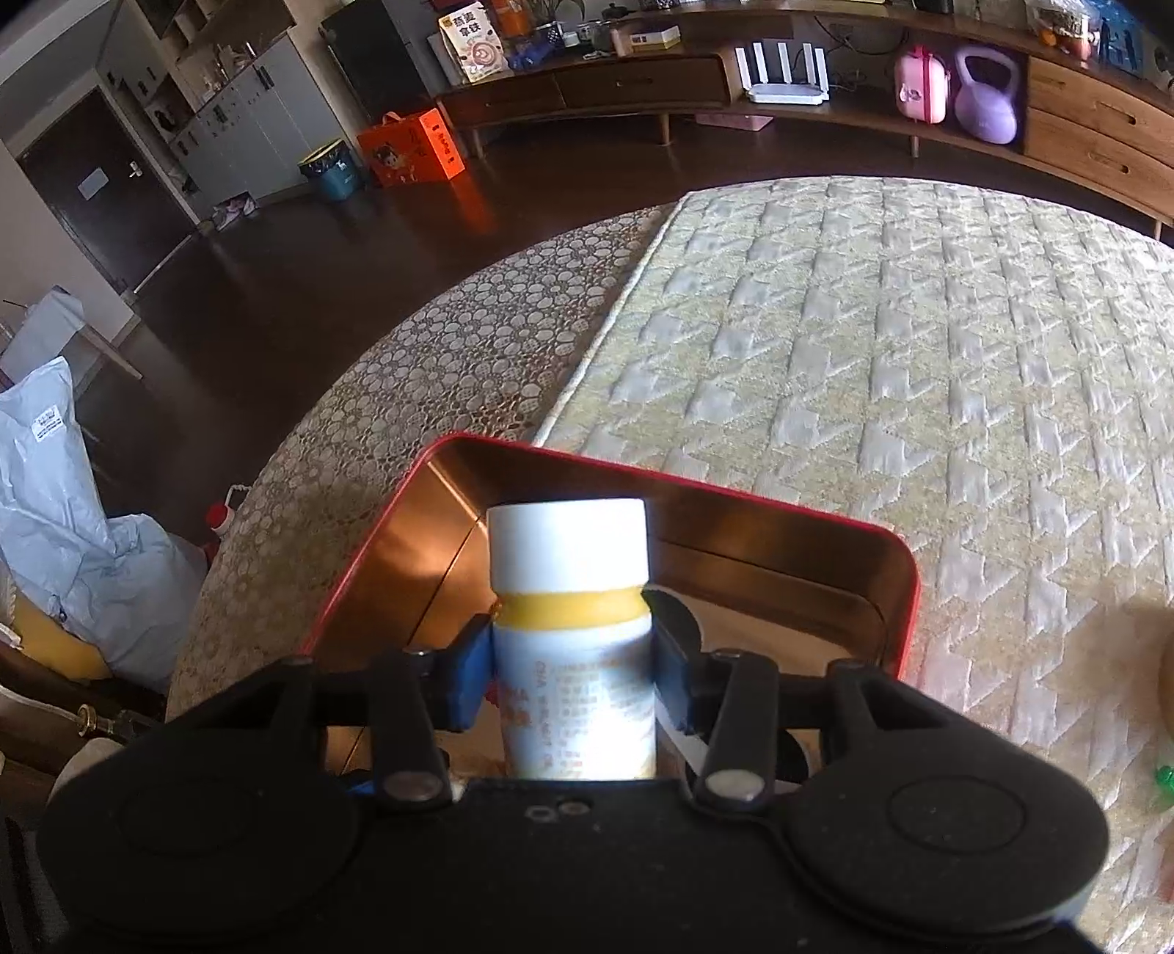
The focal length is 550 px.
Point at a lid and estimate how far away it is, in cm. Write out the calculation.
Location: (569, 544)
Opposite edges: (490, 550), (647, 543)
Apparent size = √((647 − 490)² + (550 − 543)²) = 157 px
Real size ≈ 3.5 cm
Distance from the camera = focal length × real size ÷ apparent size = 550 × 3.5 ÷ 157 = 12.3 cm
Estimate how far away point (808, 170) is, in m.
1.206
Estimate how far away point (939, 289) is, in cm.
25.5
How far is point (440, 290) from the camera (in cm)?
138.8
